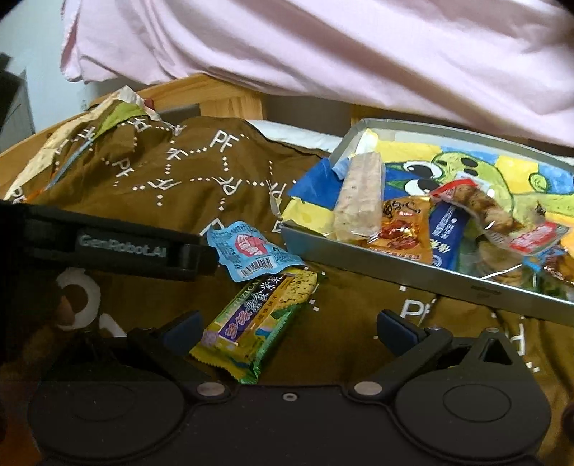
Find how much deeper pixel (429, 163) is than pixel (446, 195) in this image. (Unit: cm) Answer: Pixel (429, 163) is more remote from the camera than pixel (446, 195) by 7 centimeters.
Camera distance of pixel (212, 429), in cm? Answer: The camera is separated from pixel (212, 429) by 4 centimeters.
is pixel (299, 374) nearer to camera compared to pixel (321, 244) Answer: yep
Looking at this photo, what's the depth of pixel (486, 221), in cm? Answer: The camera is separated from pixel (486, 221) by 17 centimeters.
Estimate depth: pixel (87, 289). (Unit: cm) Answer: Relative to the camera, pixel (87, 289) sits at a depth of 17 centimeters.
